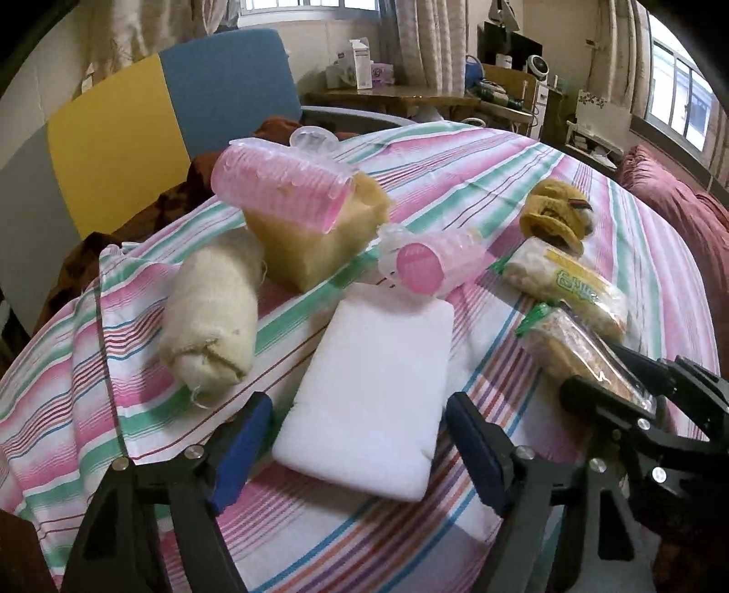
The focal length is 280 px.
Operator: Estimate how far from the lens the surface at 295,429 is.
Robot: 9.7cm
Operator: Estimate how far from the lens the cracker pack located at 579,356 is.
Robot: 10.1cm
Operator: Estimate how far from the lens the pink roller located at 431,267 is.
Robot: 12.4cm
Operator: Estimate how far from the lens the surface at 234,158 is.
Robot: 10.6cm
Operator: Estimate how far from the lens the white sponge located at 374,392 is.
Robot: 10.6cm
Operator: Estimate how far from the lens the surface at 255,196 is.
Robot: 11.4cm
